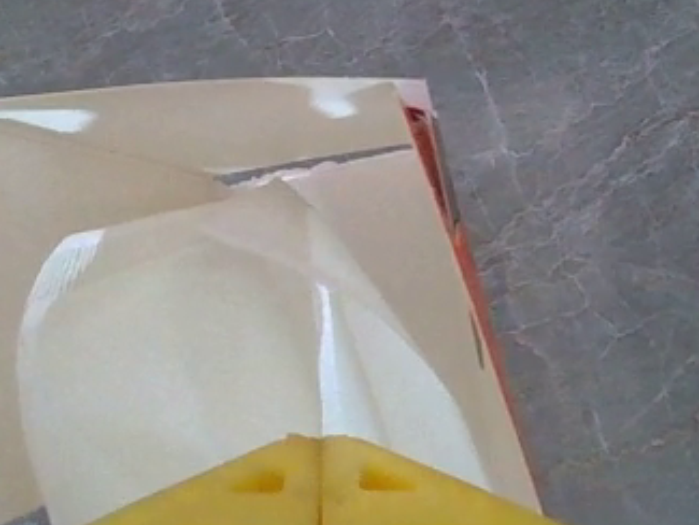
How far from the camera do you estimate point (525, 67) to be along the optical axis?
0.217 m

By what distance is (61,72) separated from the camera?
0.702 feet

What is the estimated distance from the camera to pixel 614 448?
21.9 cm

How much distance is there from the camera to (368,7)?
21.6 centimetres

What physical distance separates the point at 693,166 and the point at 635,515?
0.292ft

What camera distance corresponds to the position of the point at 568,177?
0.713ft

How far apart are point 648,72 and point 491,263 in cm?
6.5

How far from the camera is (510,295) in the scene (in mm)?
217

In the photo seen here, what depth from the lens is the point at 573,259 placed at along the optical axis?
218 millimetres

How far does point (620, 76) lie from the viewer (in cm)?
21.7

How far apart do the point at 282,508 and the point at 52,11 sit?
179 millimetres

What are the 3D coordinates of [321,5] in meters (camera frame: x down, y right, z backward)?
(-0.068, -0.007, -0.215)

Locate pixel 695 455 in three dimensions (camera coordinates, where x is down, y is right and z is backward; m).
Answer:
(0.048, 0.087, -0.219)

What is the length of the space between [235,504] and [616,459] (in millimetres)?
164

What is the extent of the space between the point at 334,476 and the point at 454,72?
6.06 inches

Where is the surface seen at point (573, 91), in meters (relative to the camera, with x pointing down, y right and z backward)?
(-0.045, 0.058, -0.217)

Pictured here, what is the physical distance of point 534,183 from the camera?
0.217 metres
